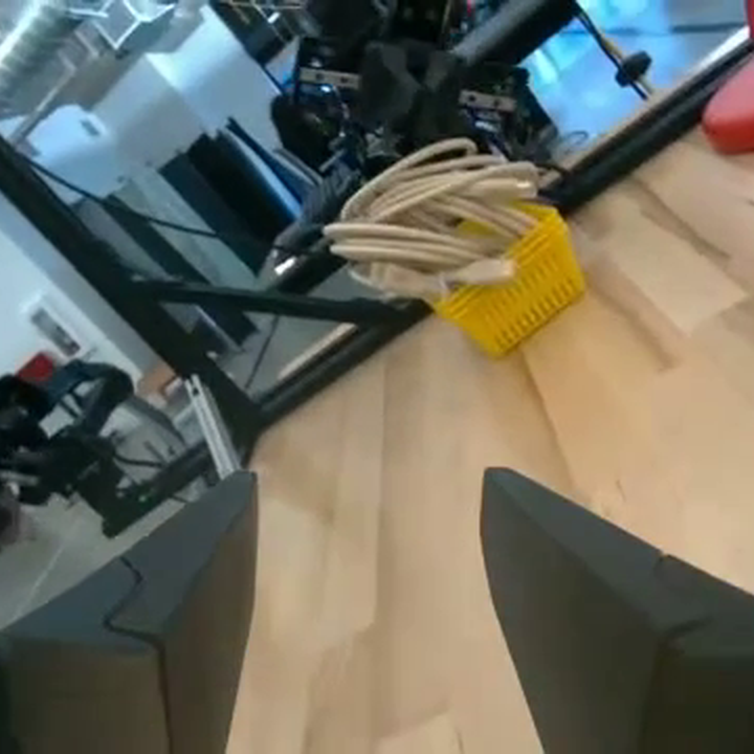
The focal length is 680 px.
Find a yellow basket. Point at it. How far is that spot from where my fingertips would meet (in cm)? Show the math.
Where the fingertips would meet: pixel (376, 496), depth ≈ 10.9 cm
Yellow basket: pixel (499, 313), depth ≈ 52.6 cm
Forward = object depth - fingertip depth = 52.6 - 10.9 = 41.7 cm
Right of the fingertips ≈ 13.6 cm
Down from the fingertips ≈ -7.1 cm
Straight-line distance = sqrt(forward^2 + right^2 + down^2) = sqrt(41.7^2 + 13.6^2 + (-7.1)^2) = 44.4 cm
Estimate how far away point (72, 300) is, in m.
5.025
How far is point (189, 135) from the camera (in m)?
5.733
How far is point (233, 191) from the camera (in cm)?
599.2
